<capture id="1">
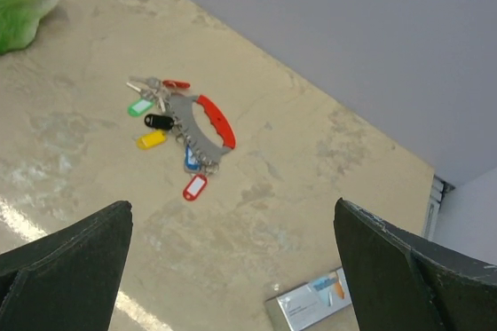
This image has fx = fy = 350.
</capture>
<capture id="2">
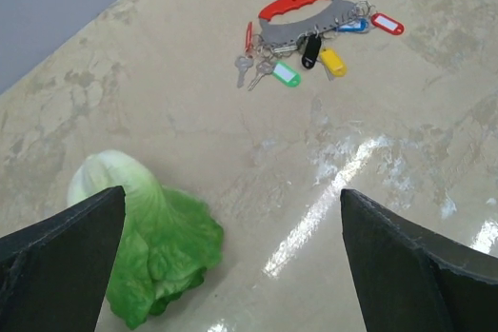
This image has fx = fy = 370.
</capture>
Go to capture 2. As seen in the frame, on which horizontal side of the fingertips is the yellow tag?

right

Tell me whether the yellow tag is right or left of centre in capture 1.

left

